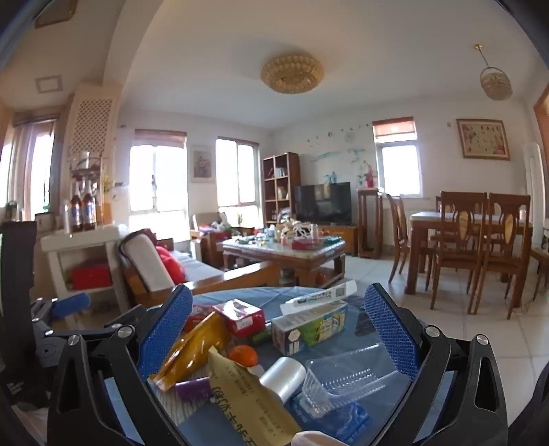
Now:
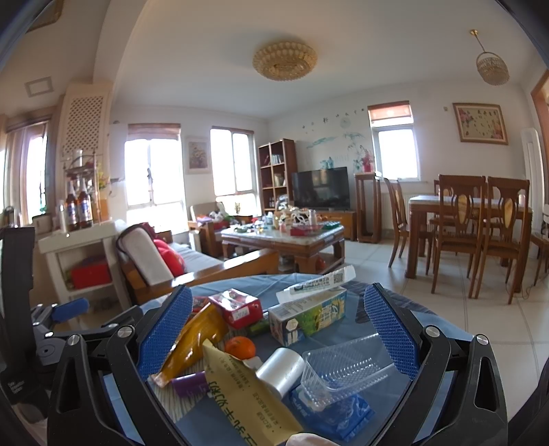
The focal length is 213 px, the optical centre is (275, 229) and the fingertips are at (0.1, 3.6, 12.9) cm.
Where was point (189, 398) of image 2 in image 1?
[191, 403]
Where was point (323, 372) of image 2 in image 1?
[323, 381]
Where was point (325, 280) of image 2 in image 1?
[328, 294]
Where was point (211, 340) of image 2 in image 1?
[216, 347]
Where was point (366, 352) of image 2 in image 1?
[365, 363]
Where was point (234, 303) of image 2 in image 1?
[239, 313]
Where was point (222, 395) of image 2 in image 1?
[225, 400]
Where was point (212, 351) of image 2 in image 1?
[217, 357]
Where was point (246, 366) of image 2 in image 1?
[249, 373]
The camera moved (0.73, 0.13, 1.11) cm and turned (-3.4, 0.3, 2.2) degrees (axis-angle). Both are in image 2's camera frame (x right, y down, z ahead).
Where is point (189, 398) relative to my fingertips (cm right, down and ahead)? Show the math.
Match in image 1: (191, 403)
Lens distortion: too large to triangulate
Depth: about 16.1 cm
Right of the camera: about -9.3 cm
Down from the camera: about 18.4 cm
Offset = (right, down, depth) - fingertips = (-9.3, 18.4, 16.1) - (0.1, 3.6, 12.9) = (-9.4, 14.8, 3.2) cm
If I closed now, would that point be between the fingertips? no
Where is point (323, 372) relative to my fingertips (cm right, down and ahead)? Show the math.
Match in image 1: (323, 381)
Lens distortion: too large to triangulate
Depth: about 20.2 cm
Right of the camera: about 5.6 cm
Down from the camera: about 16.7 cm
Offset = (right, down, depth) - fingertips = (5.6, 16.7, 20.2) - (0.1, 3.6, 12.9) = (5.5, 13.1, 7.3) cm
If I closed now, would that point be between the fingertips? no
